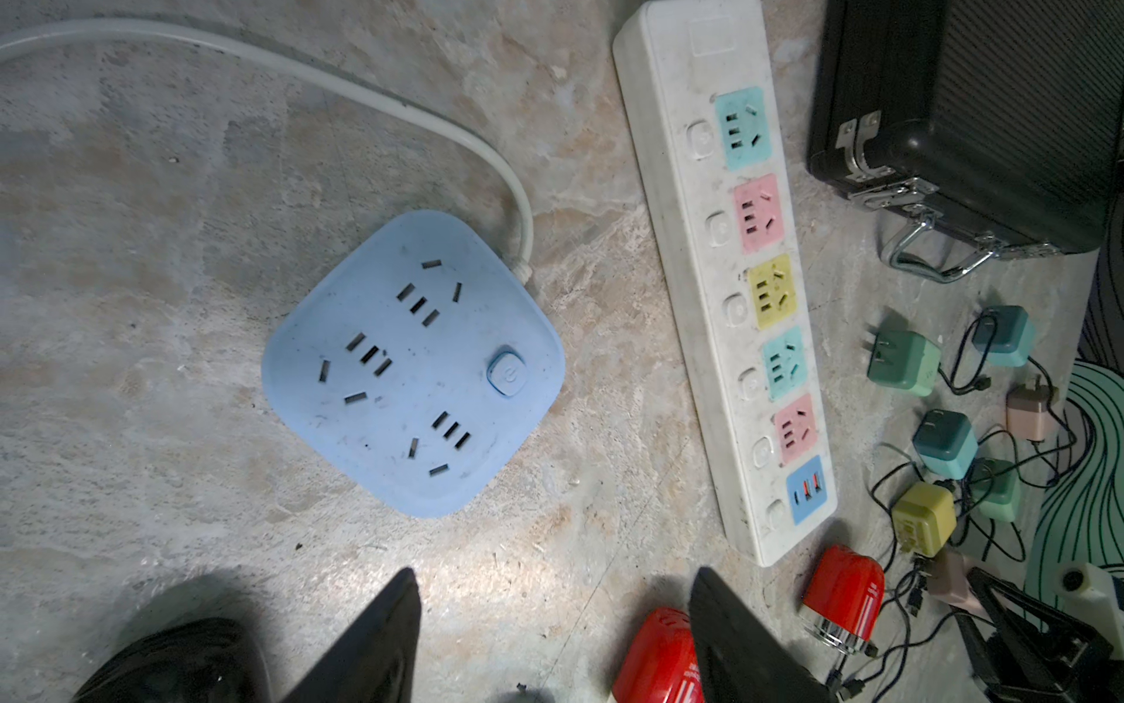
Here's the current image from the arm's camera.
Input: Camera-to-blue square socket range in inches? Format: JSON
Output: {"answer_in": 6.0}
Input: Give your best guess for how wide the blue square socket is. (Unit: inches) Format: JSON
Output: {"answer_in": 3.8}
Input: Say how far the blue square socket near (414, 366) is from the red shaver near (657, 657). (Unit: inches) Format: JSON
Output: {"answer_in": 8.3}
